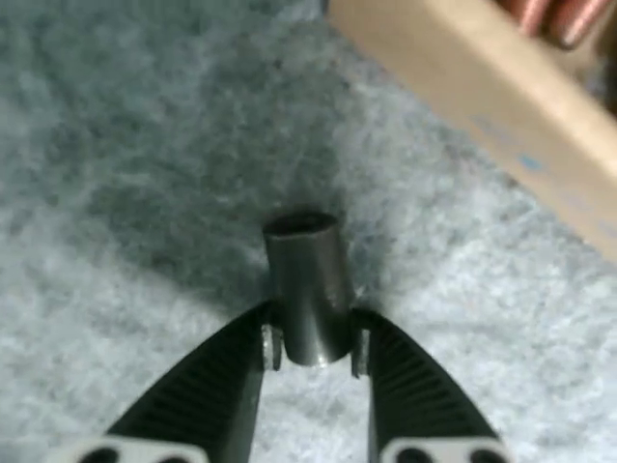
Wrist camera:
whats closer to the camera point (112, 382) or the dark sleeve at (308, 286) The dark sleeve at (308, 286).
